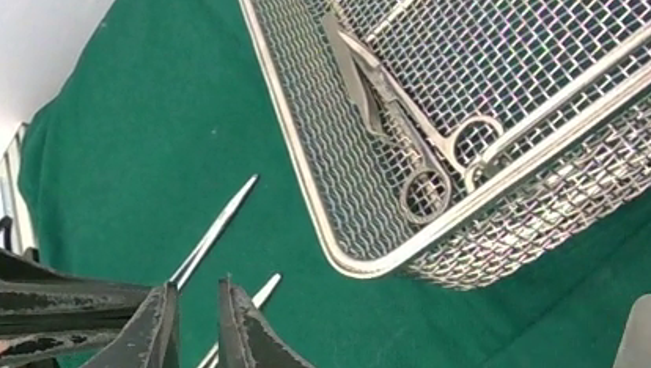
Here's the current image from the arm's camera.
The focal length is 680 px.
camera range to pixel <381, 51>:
37.6 cm.
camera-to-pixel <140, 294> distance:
15.6 cm.
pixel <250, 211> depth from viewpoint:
41.3 cm.
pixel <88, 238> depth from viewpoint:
55.0 cm.
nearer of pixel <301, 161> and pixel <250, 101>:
Pixel <301, 161>.
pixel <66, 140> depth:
65.3 cm.
